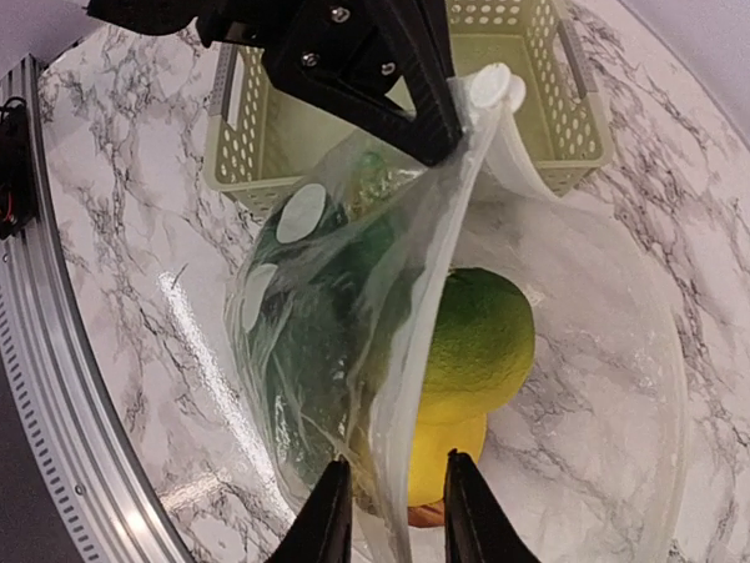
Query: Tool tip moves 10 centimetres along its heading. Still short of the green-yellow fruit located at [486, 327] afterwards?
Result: no
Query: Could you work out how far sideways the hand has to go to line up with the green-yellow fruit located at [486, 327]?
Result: right 3.7 centimetres
